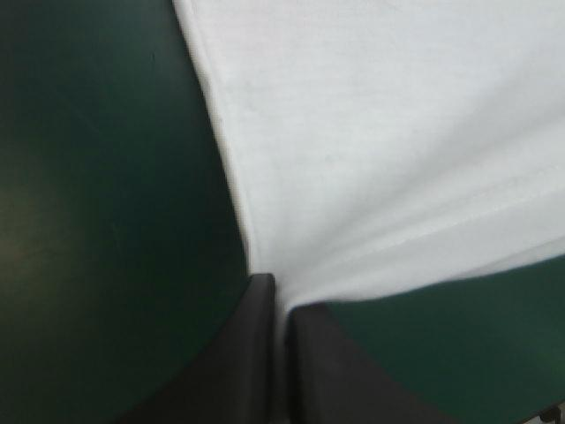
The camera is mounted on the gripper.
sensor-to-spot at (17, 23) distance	14.2 cm
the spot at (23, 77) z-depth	14.3 cm
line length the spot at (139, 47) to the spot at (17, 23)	3.8 cm
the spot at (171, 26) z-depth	15.1 cm
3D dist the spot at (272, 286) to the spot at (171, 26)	9.8 cm
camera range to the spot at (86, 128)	14.9 cm
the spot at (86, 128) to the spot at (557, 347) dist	21.7 cm
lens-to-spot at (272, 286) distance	10.9 cm
